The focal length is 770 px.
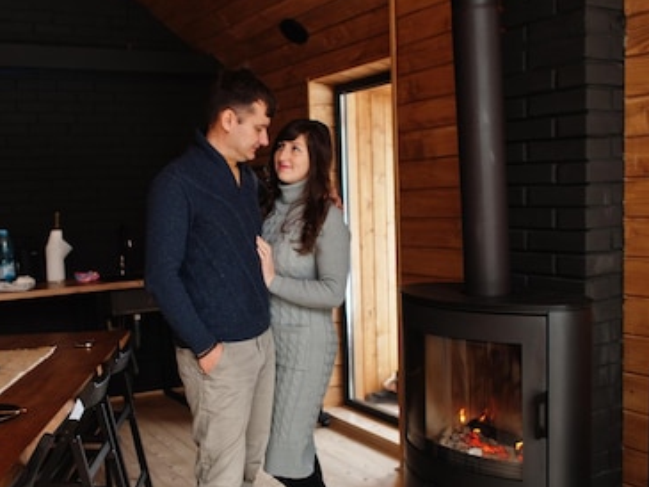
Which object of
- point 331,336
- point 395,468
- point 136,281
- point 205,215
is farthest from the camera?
point 136,281

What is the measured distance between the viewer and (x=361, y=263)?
476 centimetres

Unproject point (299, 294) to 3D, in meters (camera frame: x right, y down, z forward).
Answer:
(-0.08, 0.17, 2.53)

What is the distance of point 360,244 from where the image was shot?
4761 mm

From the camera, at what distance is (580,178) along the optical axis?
2.56 meters

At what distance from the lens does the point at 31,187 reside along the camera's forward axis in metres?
4.98

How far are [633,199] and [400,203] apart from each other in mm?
1243

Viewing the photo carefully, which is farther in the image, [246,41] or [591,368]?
[246,41]

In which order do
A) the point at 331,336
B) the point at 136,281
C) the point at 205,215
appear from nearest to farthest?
the point at 205,215, the point at 331,336, the point at 136,281

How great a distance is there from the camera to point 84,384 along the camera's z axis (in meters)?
2.60

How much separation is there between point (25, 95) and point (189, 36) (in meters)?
1.18

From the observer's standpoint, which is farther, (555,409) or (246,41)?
(246,41)

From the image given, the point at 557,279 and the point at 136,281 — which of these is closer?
the point at 557,279

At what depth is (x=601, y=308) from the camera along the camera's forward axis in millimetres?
2623

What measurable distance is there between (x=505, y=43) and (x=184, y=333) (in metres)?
1.53

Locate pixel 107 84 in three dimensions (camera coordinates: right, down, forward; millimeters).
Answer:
(-1506, -1105, 5234)

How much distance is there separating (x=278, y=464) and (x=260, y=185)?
1.00m

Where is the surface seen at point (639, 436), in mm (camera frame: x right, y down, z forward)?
(1051, 650, 2663)

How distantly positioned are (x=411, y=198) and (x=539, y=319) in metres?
1.40

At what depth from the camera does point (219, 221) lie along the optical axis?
2284 millimetres

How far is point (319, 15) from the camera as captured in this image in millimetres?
4150

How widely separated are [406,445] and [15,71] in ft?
12.1

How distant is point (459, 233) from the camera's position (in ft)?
11.0
